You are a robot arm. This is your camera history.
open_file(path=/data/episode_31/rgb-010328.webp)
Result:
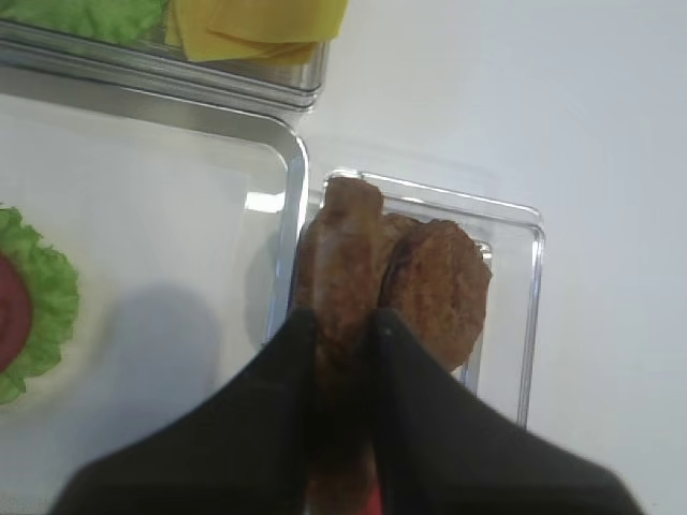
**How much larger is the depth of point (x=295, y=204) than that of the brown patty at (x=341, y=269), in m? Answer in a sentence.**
Point (x=295, y=204) is more remote from the camera than the brown patty at (x=341, y=269) by 0.209 metres.

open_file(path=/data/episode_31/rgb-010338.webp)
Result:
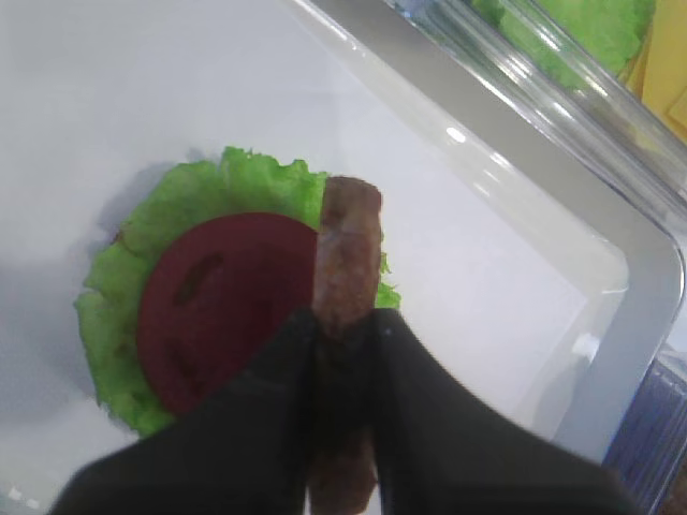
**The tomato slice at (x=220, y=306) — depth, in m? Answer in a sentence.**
Looking through the camera, the tomato slice at (x=220, y=306) is about 0.177 metres away.

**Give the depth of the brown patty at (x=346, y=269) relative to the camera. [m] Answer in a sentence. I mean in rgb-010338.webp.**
The distance between the lens and the brown patty at (x=346, y=269) is 0.109 metres.

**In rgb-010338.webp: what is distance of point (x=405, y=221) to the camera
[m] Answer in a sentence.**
Point (x=405, y=221) is at a depth of 0.237 metres.

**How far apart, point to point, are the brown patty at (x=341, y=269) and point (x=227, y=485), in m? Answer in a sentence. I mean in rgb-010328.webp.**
In the real scene, the brown patty at (x=341, y=269) and point (x=227, y=485) are separated by 0.061 metres, point to point.

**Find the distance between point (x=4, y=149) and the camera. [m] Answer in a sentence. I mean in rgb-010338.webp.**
The photo places point (x=4, y=149) at a depth of 0.189 metres.

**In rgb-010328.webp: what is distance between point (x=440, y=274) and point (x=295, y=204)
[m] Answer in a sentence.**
Measured point to point, point (x=440, y=274) and point (x=295, y=204) are 0.096 metres apart.

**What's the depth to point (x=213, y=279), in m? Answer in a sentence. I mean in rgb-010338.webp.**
Point (x=213, y=279) lies at roughly 0.177 metres from the camera.

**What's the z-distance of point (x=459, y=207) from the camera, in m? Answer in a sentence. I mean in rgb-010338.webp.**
The range from the camera to point (x=459, y=207) is 0.246 metres.

